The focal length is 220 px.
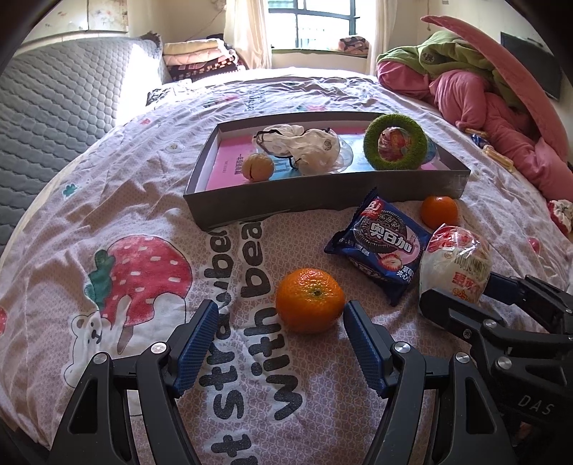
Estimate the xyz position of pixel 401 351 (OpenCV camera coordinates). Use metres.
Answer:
(0.045, 0.041, 0.069)

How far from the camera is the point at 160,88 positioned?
0.912 metres

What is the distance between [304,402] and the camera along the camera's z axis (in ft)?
0.306

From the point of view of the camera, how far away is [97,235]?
0.186 m

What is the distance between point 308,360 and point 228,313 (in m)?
0.056

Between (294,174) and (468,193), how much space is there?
0.724 feet

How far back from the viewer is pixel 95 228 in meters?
0.198

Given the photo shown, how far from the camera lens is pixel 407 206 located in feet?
0.599

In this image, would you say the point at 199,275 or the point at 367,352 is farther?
the point at 199,275

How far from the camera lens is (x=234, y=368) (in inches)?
4.19

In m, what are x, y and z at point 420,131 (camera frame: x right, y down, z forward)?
(0.144, -0.119, 0.176)

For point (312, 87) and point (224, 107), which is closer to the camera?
point (224, 107)

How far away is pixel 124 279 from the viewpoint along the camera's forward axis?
139 mm

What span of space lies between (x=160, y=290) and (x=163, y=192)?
15.0cm

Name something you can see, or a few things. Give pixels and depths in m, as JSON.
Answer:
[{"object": "orange", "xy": [310, 300], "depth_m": 0.110}, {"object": "blue cookie pack", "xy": [383, 243], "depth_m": 0.138}, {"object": "white cloth", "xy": [307, 146], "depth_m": 0.169}, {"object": "small brown fruit", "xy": [257, 166], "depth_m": 0.202}, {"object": "strawberry-print quilt", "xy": [143, 271], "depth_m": 0.141}, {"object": "grey tray", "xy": [286, 194], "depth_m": 0.172}]

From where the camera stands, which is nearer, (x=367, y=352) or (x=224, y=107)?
(x=367, y=352)

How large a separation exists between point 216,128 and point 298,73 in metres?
1.085

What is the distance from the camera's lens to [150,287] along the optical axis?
13.4cm
